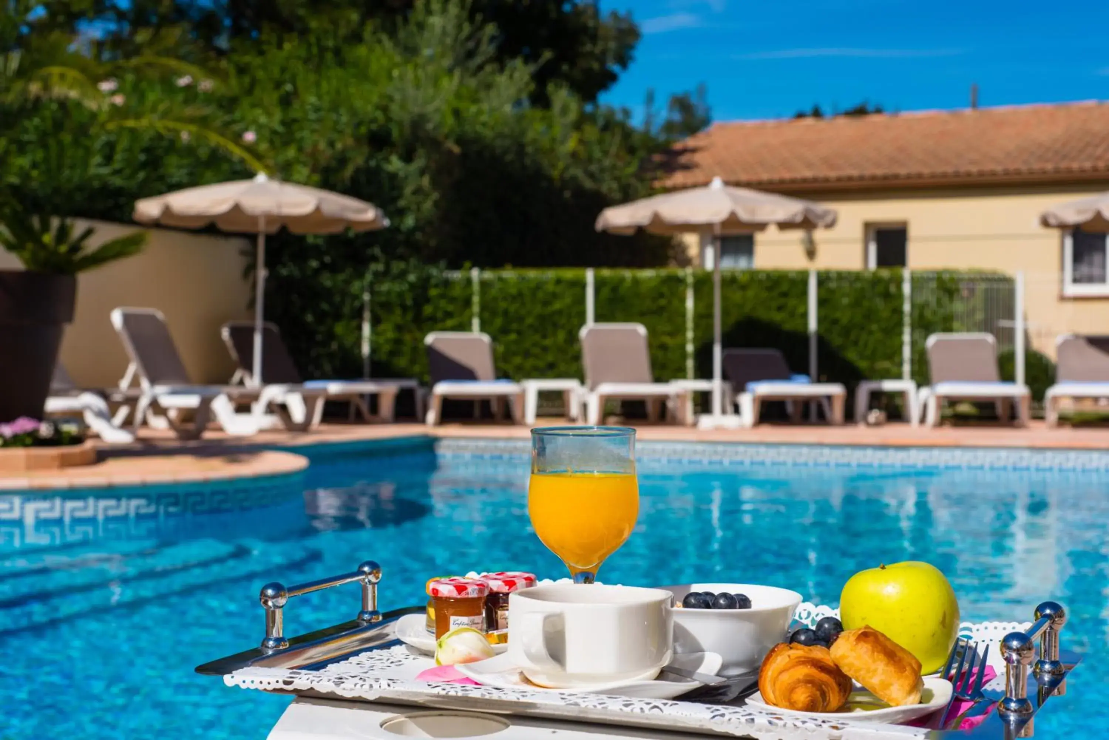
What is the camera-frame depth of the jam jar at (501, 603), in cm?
173.3
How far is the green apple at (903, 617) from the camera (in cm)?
161.4
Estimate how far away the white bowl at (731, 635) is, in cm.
159.6
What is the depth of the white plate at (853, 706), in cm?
143.2
